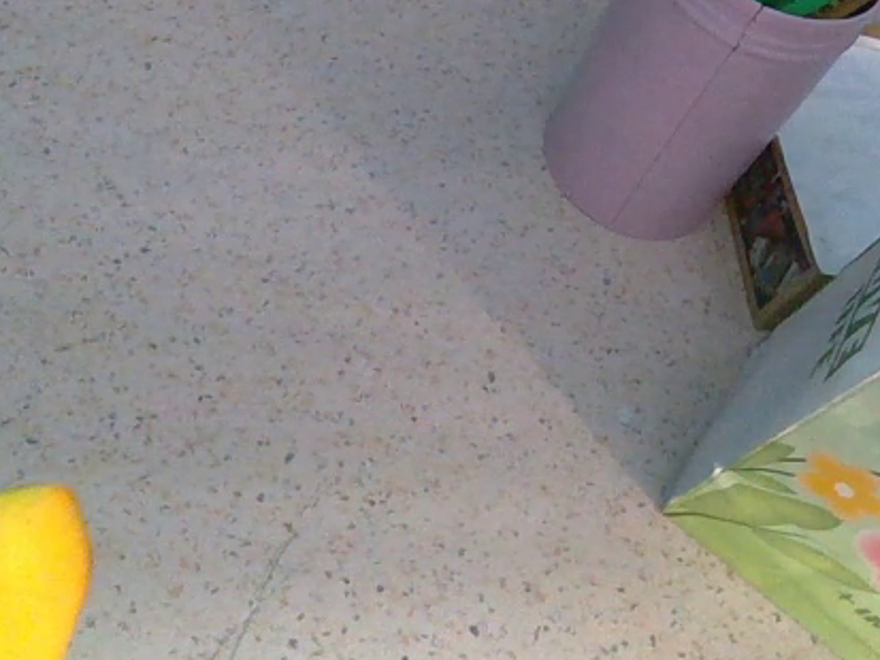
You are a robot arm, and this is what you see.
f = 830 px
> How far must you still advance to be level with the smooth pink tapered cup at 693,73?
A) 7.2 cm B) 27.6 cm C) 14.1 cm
B
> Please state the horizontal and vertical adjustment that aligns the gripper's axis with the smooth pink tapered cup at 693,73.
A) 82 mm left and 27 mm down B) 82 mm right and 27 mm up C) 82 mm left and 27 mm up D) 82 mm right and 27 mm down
D
